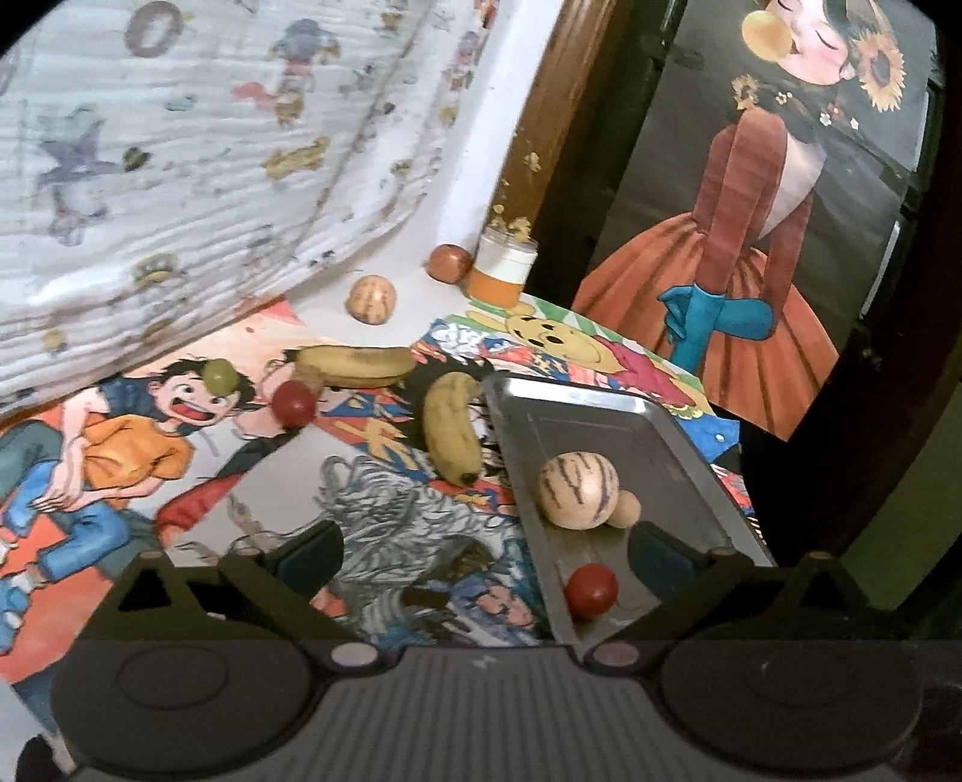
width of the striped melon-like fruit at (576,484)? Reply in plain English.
It measures about 0.051 metres.

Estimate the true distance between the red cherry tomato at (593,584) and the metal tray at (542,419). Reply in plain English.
Just about 0.197 metres.

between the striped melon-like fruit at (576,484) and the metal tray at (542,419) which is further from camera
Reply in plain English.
My answer is the metal tray.

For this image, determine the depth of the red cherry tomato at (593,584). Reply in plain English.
Approximately 0.218 metres.

